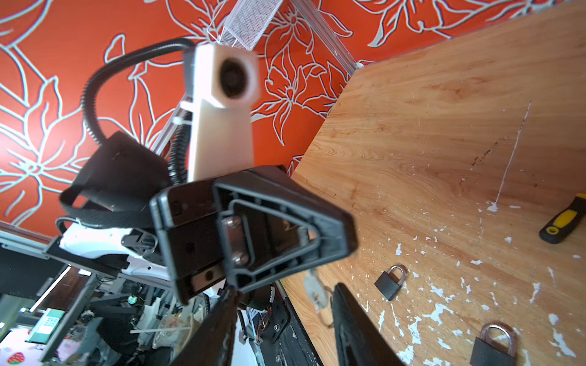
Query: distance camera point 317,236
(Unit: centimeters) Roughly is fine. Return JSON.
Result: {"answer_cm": 9}
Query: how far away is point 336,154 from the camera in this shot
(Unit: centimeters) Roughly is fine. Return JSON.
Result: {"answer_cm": 63}
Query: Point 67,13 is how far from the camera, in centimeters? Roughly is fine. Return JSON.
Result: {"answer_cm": 51}
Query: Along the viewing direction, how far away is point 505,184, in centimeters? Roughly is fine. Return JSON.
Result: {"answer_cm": 29}
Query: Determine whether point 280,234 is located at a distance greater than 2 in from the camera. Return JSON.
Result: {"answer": true}
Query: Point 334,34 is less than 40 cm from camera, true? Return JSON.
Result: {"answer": false}
